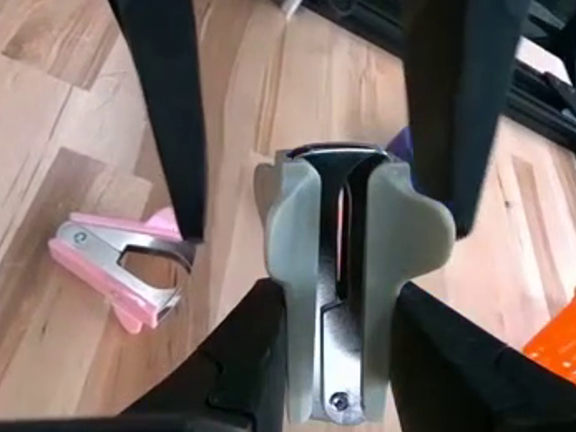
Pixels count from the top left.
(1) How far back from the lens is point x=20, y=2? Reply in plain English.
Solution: I'd say 28.1 centimeters.
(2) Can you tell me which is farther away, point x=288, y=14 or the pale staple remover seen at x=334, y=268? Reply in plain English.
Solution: point x=288, y=14
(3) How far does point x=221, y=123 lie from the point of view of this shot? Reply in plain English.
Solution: 30.4 centimeters.
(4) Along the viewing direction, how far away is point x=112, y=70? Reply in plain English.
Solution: Approximately 28.6 centimeters.
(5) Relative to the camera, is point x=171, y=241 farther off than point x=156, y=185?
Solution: no
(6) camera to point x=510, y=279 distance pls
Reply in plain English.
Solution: It's roughly 35.2 centimeters from the lens.
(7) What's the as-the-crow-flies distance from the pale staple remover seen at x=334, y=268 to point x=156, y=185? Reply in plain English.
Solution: That's roughly 17.7 centimeters.
